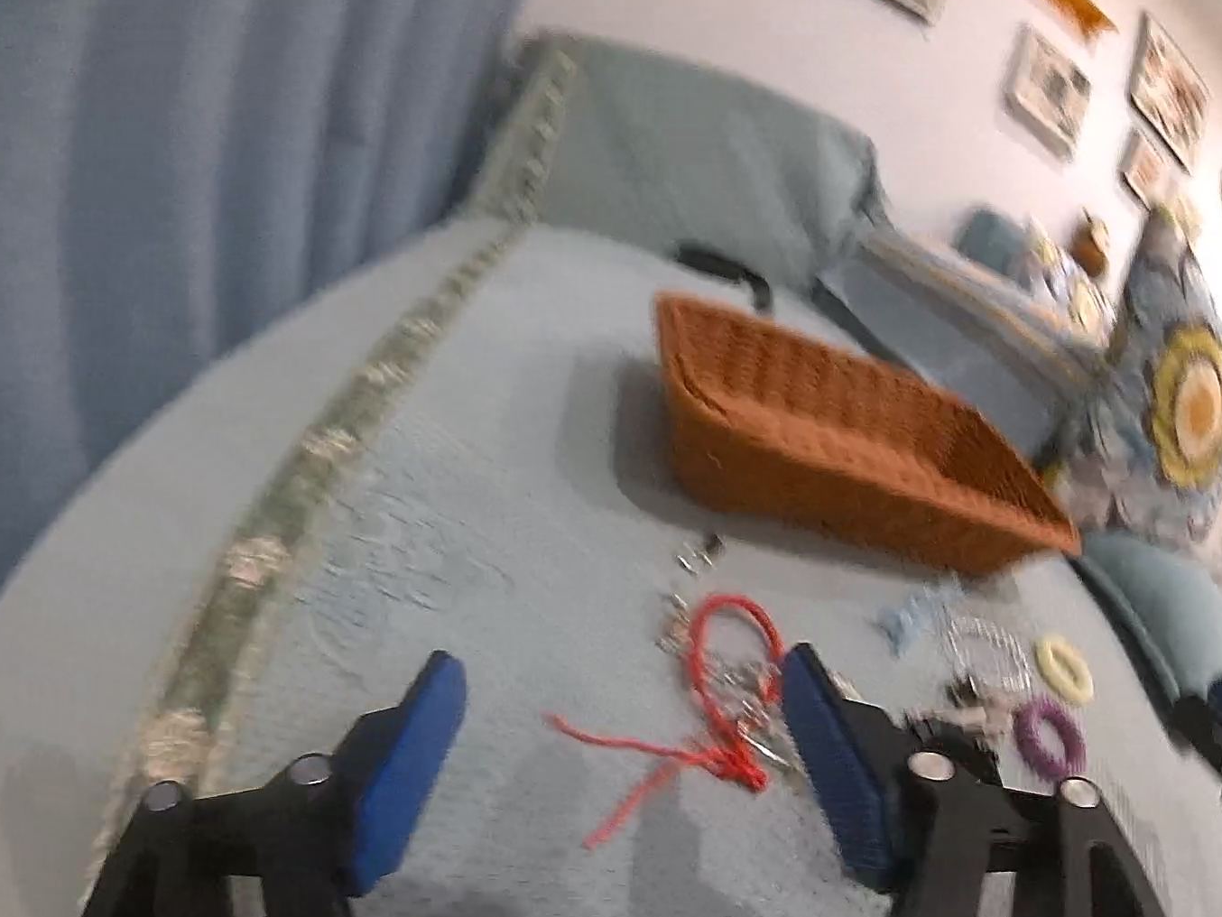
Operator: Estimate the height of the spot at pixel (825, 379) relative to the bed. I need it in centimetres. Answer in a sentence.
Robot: Measured up from the bed, the spot at pixel (825, 379) is at 4.3 cm.
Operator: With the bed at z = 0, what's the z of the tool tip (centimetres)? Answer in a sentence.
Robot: The tool tip's height over the bed is 5.2 cm.
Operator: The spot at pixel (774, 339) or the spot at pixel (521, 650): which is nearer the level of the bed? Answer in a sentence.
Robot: Of the spot at pixel (774, 339) and the spot at pixel (521, 650), the spot at pixel (521, 650) is lower.
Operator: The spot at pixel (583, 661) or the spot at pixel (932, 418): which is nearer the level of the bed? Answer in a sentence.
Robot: The one that's lower is the spot at pixel (583, 661).
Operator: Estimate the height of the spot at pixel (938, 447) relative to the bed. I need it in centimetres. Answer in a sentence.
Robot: Measured up from the bed, the spot at pixel (938, 447) is at 2.4 cm.
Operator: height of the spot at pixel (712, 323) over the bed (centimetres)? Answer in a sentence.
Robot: The spot at pixel (712, 323) is 5.8 cm above the bed.
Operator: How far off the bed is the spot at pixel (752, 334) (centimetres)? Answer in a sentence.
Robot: Measured up from the bed, the spot at pixel (752, 334) is at 5.8 cm.
